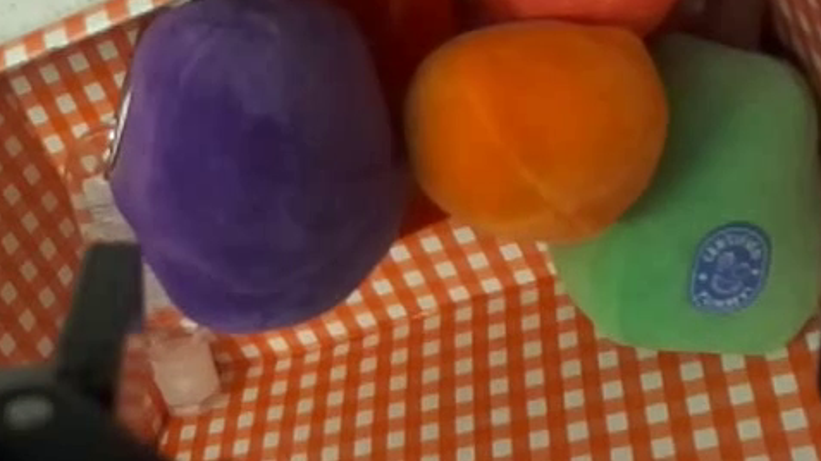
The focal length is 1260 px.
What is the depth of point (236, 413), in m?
0.41
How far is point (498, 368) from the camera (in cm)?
37.0
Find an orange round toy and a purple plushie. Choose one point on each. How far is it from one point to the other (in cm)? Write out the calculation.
Orange round toy: pixel (534, 95), depth ≈ 26.4 cm
Purple plushie: pixel (259, 172), depth ≈ 25.7 cm
Difference in the image plane ≈ 6.0 cm
Depth difference = 26.4 - 25.7 = 0.7 cm
Distance = √(difference in the image plane² + depth difference²) = √(6.0² + 0.7²) = 6.0 cm
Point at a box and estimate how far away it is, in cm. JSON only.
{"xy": [487, 439], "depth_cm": 35.2}
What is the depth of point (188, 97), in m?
0.26
